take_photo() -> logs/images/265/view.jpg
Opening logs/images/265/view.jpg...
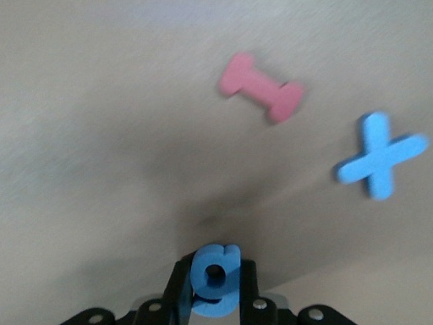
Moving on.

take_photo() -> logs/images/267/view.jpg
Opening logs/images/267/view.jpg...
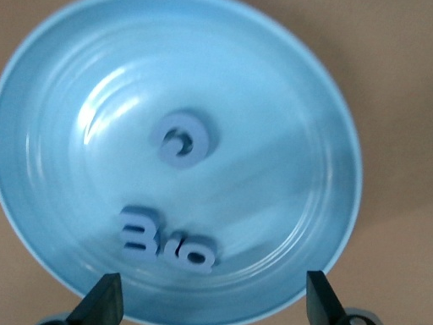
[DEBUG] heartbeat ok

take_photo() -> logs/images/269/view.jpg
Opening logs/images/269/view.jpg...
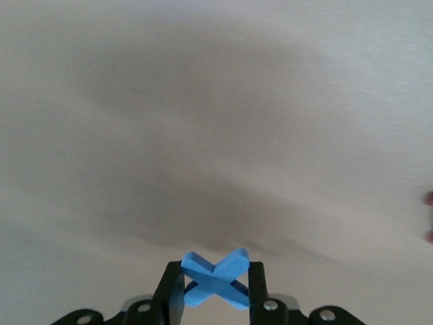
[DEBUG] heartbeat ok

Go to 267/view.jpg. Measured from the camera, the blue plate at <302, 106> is 16 cm away.
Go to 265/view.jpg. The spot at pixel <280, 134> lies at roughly 14 cm from the camera.
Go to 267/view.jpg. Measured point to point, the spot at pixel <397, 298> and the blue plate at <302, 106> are 15 cm apart.
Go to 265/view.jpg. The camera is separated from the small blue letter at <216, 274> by 15 cm.
